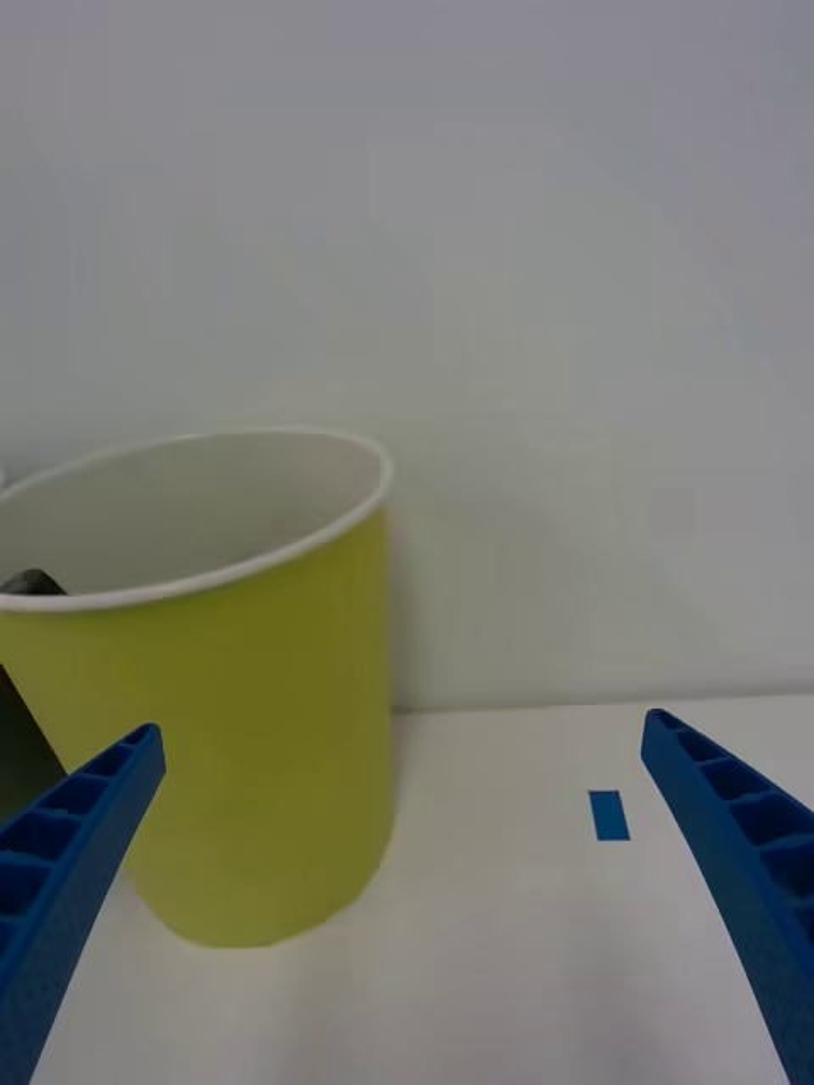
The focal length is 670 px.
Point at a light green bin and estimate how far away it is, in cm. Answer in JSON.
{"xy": [228, 712], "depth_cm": 26.8}
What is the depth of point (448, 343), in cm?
37.9
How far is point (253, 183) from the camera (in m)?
0.352
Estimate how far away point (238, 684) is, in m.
0.263
